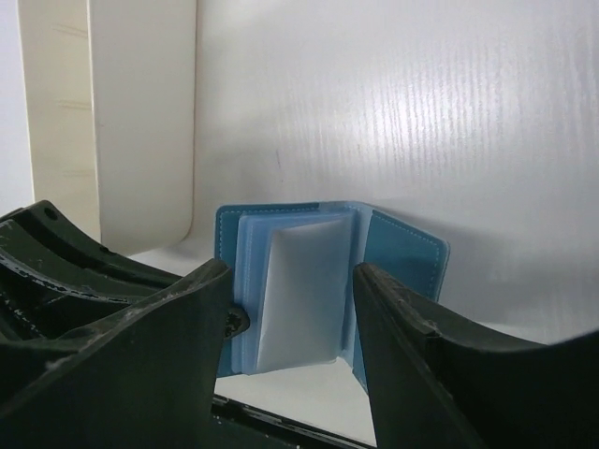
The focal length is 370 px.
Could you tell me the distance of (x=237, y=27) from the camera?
0.815 ft

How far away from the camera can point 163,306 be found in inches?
3.53

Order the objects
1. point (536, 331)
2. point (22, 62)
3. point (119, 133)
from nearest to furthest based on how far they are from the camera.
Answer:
point (536, 331), point (119, 133), point (22, 62)

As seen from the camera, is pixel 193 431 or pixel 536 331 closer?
pixel 193 431

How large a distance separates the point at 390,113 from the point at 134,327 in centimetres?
17.6

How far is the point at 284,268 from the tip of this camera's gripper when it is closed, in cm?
3.7

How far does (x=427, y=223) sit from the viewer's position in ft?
0.67

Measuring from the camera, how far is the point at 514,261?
18.5 centimetres

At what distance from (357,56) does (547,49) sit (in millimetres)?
91

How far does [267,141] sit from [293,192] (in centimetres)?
3.9

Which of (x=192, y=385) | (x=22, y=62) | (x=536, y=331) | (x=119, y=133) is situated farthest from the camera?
(x=22, y=62)

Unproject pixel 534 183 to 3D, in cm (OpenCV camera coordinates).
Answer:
(11.4, -1.9, 17.5)

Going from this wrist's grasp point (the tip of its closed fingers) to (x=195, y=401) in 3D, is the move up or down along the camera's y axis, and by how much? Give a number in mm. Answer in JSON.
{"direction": "down", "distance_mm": 29}

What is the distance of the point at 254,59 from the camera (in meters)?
0.24

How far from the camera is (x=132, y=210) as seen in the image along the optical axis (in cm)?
24.6

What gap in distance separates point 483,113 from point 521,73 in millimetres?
23

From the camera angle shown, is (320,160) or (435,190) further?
(320,160)

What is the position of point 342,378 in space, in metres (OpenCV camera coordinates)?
(0.030, 0.104, 0.247)

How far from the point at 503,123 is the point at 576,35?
0.143 feet

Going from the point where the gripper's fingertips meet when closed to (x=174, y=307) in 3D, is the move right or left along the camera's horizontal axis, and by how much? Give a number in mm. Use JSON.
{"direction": "left", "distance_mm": 28}

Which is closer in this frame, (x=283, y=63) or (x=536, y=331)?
(x=536, y=331)

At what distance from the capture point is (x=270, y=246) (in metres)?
0.18

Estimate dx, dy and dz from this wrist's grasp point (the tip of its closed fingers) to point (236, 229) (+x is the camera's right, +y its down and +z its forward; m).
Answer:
(-0.028, -0.016, 0.035)

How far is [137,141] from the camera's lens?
0.24 metres

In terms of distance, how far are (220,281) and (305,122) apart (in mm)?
139

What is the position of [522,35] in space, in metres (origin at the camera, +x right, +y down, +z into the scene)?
(0.104, -0.087, 0.168)

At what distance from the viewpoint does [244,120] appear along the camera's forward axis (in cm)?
25.7
